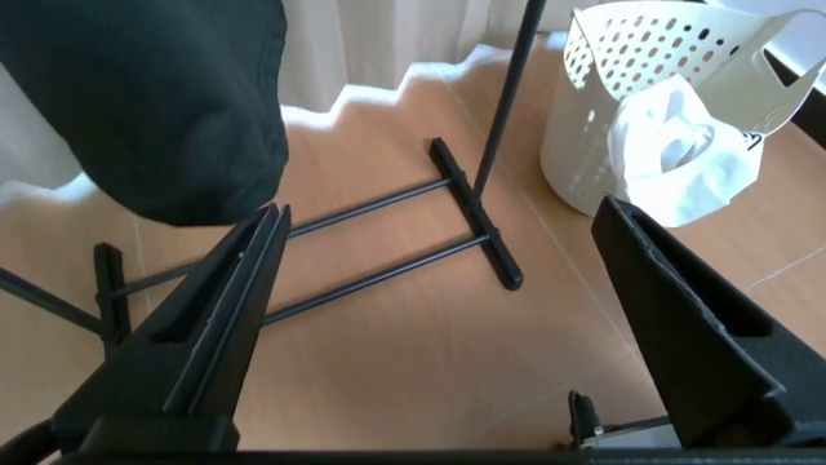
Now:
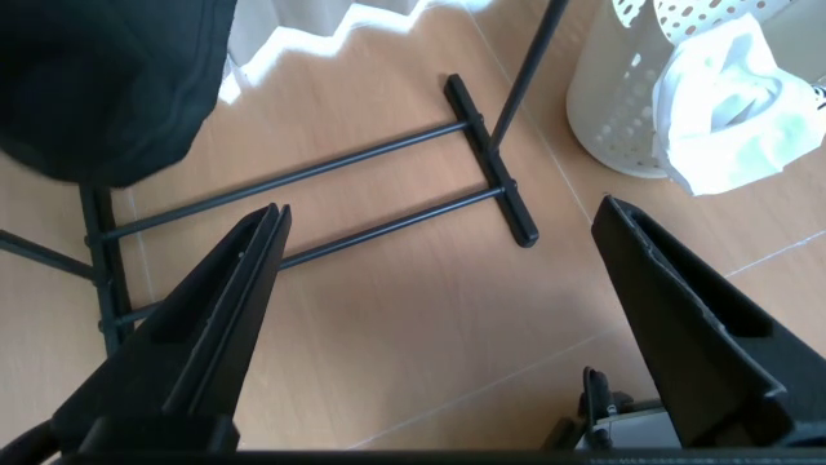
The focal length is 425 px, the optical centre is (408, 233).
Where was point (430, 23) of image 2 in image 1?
[414, 95]
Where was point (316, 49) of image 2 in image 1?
[314, 123]
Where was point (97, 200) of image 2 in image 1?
[109, 260]
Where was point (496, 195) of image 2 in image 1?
[481, 243]
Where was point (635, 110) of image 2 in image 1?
[598, 159]
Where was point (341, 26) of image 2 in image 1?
[337, 102]
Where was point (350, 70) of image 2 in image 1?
[344, 138]
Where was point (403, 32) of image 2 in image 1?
[391, 105]
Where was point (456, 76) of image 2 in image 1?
[439, 139]
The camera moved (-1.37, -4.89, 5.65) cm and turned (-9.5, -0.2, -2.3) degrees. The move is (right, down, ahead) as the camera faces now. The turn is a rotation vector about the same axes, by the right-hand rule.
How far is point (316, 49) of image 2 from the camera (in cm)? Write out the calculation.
In image 1: (314, 123)
Lens distortion: small
Corrected for the turn = (314, 123) rotated by (9.5, 0.2, 2.3) degrees = (316, 40)
Parallax in y = 40 − 49 = -9 px, too small to triangulate
Estimated depth ≈ 98.5 cm
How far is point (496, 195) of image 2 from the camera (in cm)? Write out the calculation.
In image 1: (481, 243)
Lens distortion: small
Corrected for the turn = (481, 243) rotated by (9.5, 0.2, 2.3) degrees = (484, 175)
Parallax in y = 175 − 195 = -20 px
Pixels from centre = 175 − 233 = -58 px
Depth = (focal length × move down − pixels from centre × move ahead) / parallax = (425 × (-4.89) − (-58) × 5.65) / (-20) = (-2078.25 − (-327.7)) / (-20) = -1750.55 / (-20) = 87.5 cm
